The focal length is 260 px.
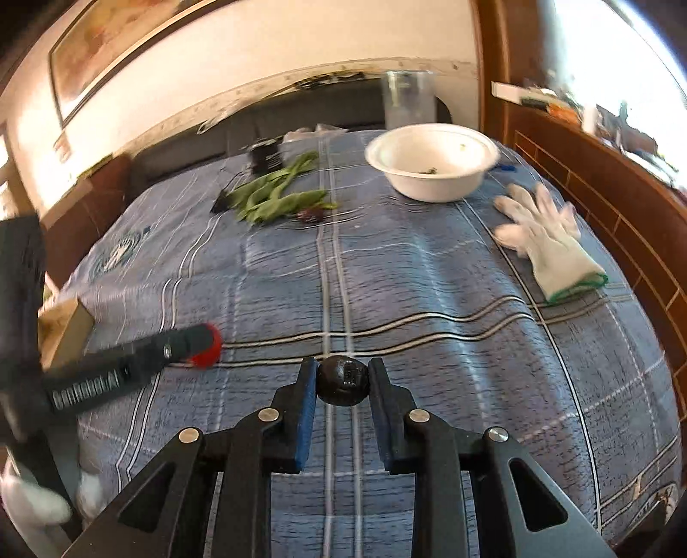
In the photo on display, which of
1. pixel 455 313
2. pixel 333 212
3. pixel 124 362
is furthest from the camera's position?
pixel 333 212

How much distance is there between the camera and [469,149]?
9.99 inches

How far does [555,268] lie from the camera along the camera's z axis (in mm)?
155

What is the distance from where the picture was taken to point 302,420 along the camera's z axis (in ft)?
0.245

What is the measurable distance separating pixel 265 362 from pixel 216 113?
5.278ft

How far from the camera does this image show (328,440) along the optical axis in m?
0.126

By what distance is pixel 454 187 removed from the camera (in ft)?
0.752

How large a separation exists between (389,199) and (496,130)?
3.414ft

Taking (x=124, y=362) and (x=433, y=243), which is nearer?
(x=124, y=362)

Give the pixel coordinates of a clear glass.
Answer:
(406,100)

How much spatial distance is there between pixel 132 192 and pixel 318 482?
1.891 meters

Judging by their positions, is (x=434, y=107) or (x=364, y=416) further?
(x=434, y=107)

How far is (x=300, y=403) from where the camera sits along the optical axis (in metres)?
0.081

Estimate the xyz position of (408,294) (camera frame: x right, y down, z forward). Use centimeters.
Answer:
(4.7, -0.1, 17.6)

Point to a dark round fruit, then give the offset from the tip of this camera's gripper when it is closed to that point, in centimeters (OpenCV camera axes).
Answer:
(343, 382), offset (0.1, -0.1, -2.5)

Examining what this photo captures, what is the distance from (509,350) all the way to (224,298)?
213mm

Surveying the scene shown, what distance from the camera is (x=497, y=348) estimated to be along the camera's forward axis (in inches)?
5.50

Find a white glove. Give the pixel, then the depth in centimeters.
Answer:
[545,238], 16.7 centimeters

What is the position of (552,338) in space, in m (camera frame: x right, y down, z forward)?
(0.149, 0.029, 0.138)

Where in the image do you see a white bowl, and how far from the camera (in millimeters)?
(430, 160), 292 millimeters

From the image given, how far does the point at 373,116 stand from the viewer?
0.985 meters

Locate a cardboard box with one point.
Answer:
[65,330]
